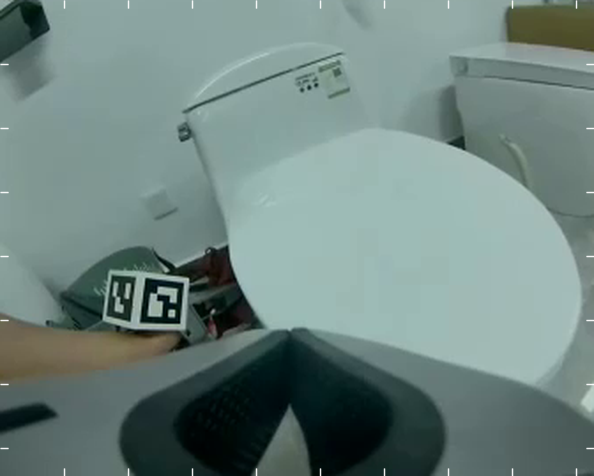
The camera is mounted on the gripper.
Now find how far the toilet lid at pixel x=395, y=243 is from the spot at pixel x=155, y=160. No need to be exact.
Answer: 0.79 meters
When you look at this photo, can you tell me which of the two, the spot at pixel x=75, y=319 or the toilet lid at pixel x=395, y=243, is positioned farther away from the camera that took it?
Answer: the spot at pixel x=75, y=319
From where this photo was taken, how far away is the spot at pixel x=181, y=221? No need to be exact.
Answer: 0.90 meters
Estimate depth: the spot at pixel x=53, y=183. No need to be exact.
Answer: 0.68 meters
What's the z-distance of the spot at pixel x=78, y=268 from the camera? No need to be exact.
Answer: 0.85 meters
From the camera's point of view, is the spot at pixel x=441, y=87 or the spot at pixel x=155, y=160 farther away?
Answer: the spot at pixel x=441, y=87
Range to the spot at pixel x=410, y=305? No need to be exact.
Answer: 0.21 meters
